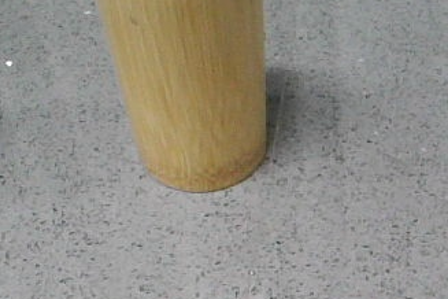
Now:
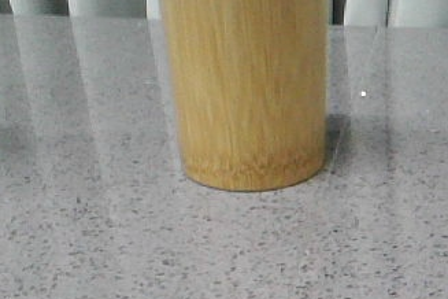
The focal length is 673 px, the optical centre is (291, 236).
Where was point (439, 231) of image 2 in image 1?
[361, 239]
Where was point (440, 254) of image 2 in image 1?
[360, 269]
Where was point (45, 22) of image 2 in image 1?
out of view
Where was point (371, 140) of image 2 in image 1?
[309, 110]
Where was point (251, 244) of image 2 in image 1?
[209, 263]
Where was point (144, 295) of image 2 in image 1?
out of view
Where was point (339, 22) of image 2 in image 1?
out of view
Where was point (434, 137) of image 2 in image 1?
[365, 104]
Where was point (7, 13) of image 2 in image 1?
out of view
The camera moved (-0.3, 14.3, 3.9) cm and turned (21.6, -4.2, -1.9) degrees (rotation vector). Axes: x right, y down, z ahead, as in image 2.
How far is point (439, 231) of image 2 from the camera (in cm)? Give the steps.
Match in image 1: (361, 239)
Lens distortion: small
With the camera's turn undone = (361, 239) rotated by (-21.6, 4.2, 1.9) degrees = (415, 511)
Disparity in y = 511 − 231 = 280 px
Pixels from centre = 511 − 236 = 275 px
Depth = (focal length × move down − pixels from centre × move ahead) ÷ disparity = (673 × 14.3 − 275 × 3.9) ÷ 280 = (9623.9 − 1072.5) ÷ 280 = 8551.4 ÷ 280 = 30.5 cm
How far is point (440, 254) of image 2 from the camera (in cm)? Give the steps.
Match in image 1: (360, 269)
Lens distortion: small
With the camera's turn undone = (360, 269) rotated by (-21.6, 4.2, 1.9) degrees = (414, 547)
Disparity in y = 547 − 254 = 293 px
Pixels from centre = 547 − 236 = 311 px
Depth = (focal length × move down − pixels from centre × move ahead) ÷ disparity = (673 × 14.3 − 311 × 3.9) ÷ 293 = (9623.9 − 1212.9) ÷ 293 = 8411 ÷ 293 = 28.7 cm
